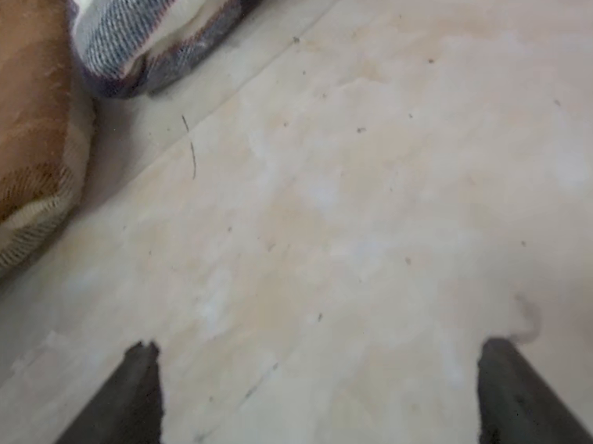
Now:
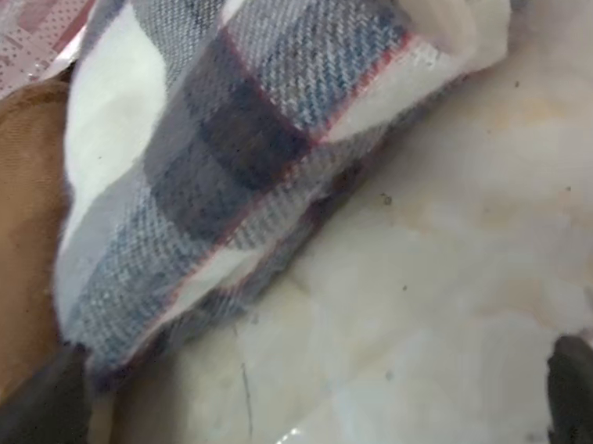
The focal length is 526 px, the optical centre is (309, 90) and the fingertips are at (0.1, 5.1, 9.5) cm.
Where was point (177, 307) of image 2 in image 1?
[159, 32]
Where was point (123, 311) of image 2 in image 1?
[128, 27]
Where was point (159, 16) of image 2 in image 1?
out of view
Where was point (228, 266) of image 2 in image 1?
[192, 5]
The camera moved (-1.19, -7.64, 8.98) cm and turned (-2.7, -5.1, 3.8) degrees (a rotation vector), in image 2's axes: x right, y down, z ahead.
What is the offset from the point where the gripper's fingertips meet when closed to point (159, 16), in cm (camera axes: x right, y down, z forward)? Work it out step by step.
Same point in image 1: out of view, so can't triangulate
Estimated depth ≈ 20.3 cm
Right of the camera ≈ -5.8 cm
Down from the camera ≈ -2.7 cm
From the fingertips = (right, down, depth) - fingertips = (-5.8, -2.7, 20.3) - (0.1, 5.1, 9.5) = (-5.9, -7.8, 10.8) cm
If I closed now, would that point be between the fingertips? no
